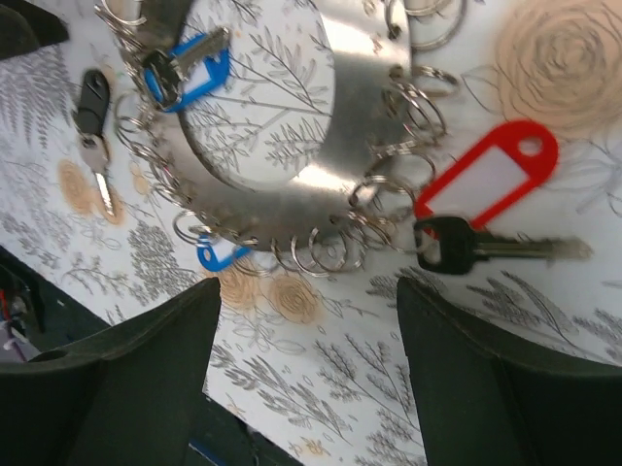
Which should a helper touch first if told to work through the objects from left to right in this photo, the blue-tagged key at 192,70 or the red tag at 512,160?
the blue-tagged key

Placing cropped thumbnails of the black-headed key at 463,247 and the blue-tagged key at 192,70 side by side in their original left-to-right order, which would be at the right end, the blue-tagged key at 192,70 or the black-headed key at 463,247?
the black-headed key

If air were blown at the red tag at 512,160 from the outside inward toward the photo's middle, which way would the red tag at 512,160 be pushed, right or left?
left

